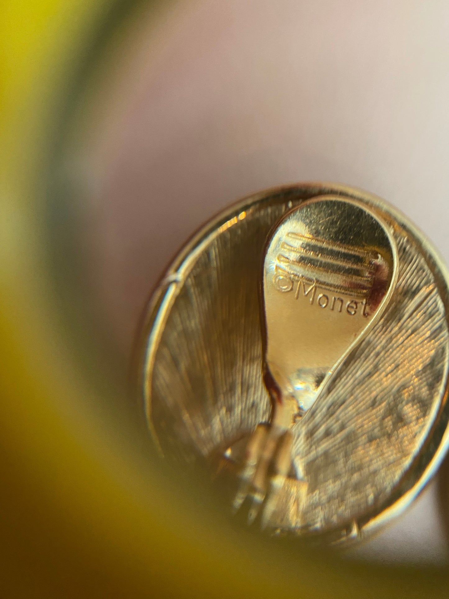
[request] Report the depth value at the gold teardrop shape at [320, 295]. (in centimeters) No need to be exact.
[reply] 3
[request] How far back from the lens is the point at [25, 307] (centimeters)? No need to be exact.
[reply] 3
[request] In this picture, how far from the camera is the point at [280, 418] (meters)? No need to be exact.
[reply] 0.03
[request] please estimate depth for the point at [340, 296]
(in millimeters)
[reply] 29
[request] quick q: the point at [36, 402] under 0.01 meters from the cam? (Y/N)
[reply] N
